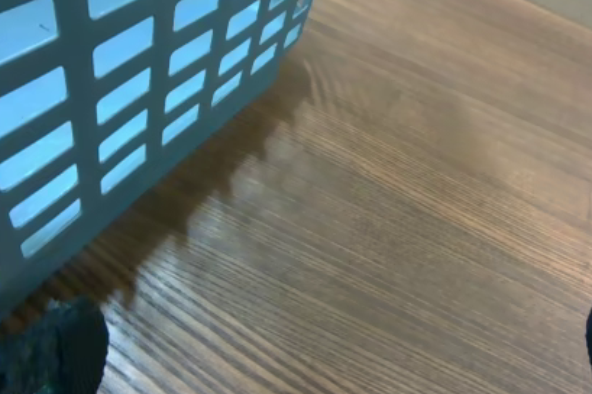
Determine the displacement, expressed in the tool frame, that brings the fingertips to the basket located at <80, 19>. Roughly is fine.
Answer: Left: 7 cm, up: 5 cm, forward: 6 cm.
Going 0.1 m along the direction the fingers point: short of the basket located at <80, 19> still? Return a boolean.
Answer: False
